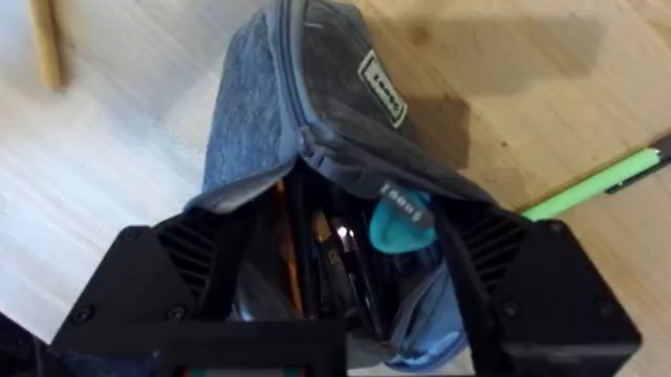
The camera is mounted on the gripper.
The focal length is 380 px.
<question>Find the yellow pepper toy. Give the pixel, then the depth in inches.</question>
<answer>I don't see any yellow pepper toy in this image.</answer>
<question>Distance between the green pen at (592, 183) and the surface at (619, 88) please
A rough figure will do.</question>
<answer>Around 2 in.</answer>
